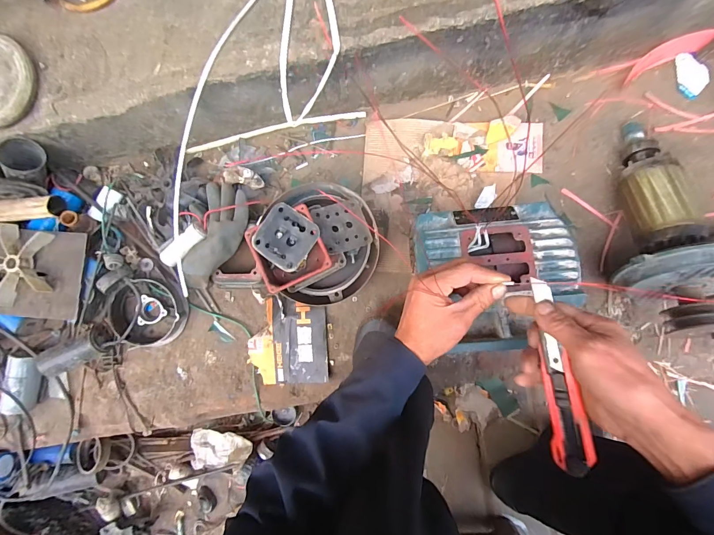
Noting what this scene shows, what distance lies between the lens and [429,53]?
0.540 m

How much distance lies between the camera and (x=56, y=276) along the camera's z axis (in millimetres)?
619

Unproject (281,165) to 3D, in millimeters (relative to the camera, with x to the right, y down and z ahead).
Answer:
(-143, -195, 668)

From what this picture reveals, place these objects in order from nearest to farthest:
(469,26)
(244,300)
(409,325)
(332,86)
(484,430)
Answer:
(409,325) → (469,26) → (332,86) → (244,300) → (484,430)

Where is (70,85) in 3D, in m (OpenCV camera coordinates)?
(-0.446, -0.284, 0.548)

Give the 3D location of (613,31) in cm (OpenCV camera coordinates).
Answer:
(40.8, -37.6, 55.8)

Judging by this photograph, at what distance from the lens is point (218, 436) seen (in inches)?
30.72

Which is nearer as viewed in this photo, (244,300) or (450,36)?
(450,36)

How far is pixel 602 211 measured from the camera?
1.985 feet

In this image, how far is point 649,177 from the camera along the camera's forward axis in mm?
531

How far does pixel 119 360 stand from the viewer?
26.71 inches

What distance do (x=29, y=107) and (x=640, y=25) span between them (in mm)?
970

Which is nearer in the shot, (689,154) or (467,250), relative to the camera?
(467,250)

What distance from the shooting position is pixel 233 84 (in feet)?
1.764

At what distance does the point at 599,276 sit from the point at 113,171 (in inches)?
36.53

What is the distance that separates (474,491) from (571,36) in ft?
2.871

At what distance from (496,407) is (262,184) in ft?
2.182

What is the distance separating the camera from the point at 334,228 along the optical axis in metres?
0.553

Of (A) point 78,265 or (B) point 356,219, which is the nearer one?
(B) point 356,219

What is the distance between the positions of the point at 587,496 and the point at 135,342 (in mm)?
758

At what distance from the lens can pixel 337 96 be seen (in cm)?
60.6

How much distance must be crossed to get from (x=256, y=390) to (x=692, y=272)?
2.294 feet

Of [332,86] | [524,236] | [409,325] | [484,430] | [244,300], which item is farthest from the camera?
[484,430]
